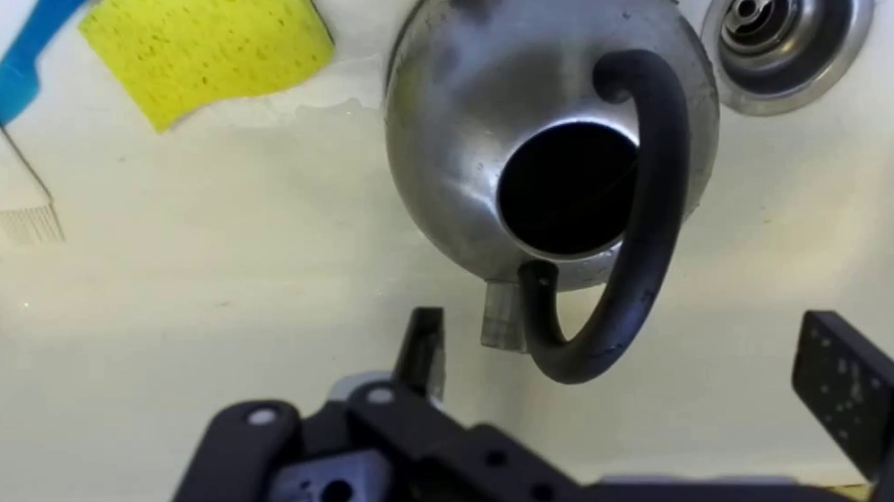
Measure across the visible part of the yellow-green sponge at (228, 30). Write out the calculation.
True span ≈ 12.1 cm
Opposite edges: (113, 73), (310, 0)
Apparent span = √((310 − 113)² + (73 − 0)²) = 210 px
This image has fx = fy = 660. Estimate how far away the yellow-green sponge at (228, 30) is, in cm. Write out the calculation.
Distance from the camera = focal length × true span ÷ apparent span = 660 × 12.1 ÷ 210 = 38.0 cm
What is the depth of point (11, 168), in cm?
40.8
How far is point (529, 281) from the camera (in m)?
0.310
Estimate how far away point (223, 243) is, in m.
0.458
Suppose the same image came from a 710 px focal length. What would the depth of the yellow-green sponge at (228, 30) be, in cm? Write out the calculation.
Distance from the camera = focal length × true span ÷ apparent span = 710 × 12.1 ÷ 210 = 40.9 cm
